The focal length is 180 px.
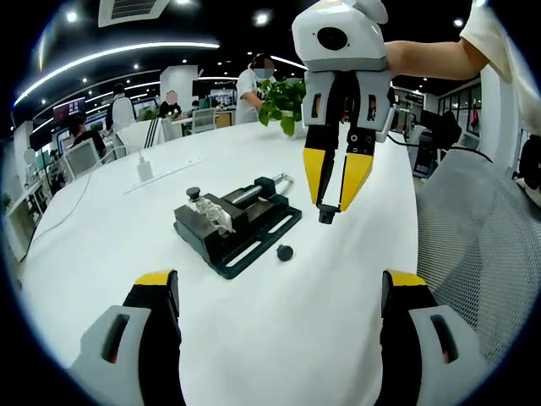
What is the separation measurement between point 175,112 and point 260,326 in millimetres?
4179

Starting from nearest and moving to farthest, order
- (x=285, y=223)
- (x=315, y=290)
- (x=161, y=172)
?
(x=315, y=290), (x=285, y=223), (x=161, y=172)

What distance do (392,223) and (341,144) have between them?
21.79 inches

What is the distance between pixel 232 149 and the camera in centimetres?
63.4

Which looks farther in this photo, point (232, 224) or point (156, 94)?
point (156, 94)

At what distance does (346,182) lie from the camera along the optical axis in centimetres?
12.9

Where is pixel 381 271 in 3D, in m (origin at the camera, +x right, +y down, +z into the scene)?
(0.122, 0.087, 0.170)

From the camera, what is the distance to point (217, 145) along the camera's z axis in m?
0.70

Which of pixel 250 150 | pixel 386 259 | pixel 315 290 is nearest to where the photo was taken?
pixel 315 290

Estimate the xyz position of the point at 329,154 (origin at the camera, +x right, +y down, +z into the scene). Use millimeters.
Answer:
(44, -36, 144)

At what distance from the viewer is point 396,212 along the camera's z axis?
0.27 metres

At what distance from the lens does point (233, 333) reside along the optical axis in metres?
0.12

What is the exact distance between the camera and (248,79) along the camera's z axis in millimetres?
1516

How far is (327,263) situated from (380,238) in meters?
0.10

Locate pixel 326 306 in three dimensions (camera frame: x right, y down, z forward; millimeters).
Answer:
(47, 103, 142)

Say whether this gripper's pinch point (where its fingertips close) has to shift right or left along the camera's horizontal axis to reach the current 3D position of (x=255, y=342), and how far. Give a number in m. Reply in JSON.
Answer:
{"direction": "left", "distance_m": 0.021}

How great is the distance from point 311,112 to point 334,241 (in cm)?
15.9

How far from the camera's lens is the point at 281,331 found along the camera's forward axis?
0.12m

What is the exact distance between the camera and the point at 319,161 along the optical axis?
5.58 inches

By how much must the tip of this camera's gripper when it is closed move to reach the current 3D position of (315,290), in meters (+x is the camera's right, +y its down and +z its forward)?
(0.036, 0.034, 0.043)

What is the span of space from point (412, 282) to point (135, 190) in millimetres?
523

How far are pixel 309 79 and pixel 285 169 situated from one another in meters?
0.30

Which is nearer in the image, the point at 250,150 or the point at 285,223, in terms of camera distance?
the point at 285,223

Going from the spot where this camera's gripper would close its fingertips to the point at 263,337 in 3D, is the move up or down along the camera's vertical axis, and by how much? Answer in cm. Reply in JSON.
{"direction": "down", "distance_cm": 5.9}

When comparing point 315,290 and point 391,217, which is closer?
point 315,290

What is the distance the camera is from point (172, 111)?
10.187 ft

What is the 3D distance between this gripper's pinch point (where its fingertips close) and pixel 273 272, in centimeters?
6.8
